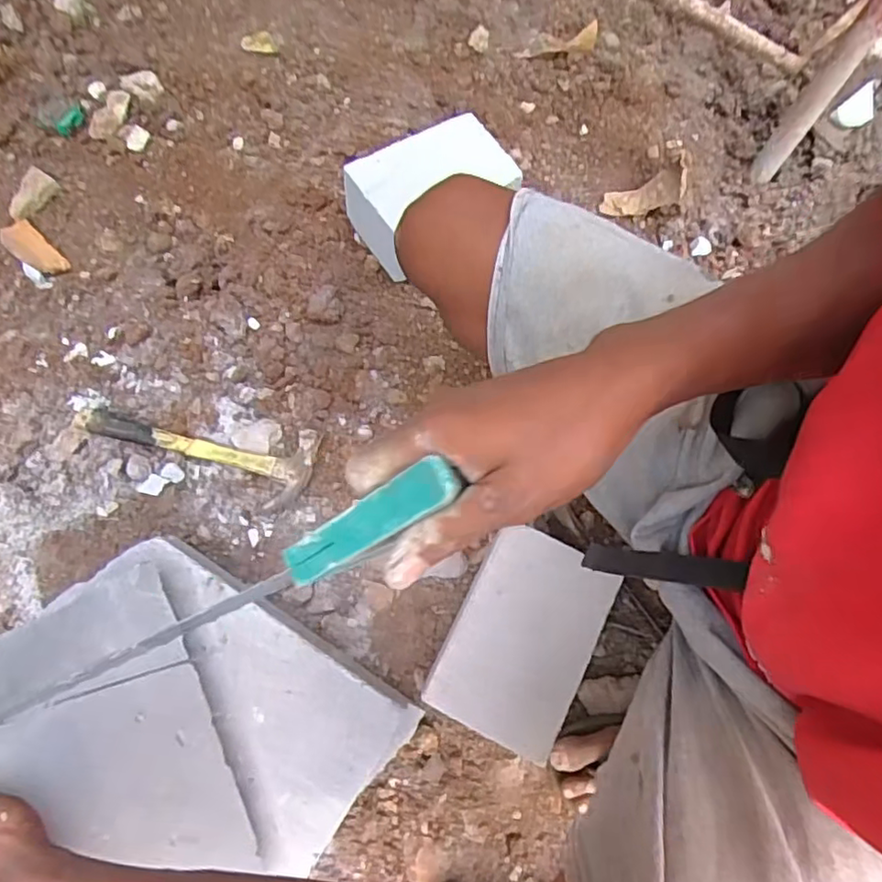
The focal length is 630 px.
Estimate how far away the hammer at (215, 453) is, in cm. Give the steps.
Edges: (73, 424), (318, 450)
Actual size across the view ≈ 29.1 cm
Size in the image = sqrt((318 - 73)^2 + (450 - 424)^2) = 246 px
Depth = focal length * actual size / size in the image = 630 * 29.1 / 246 = 74.5 cm
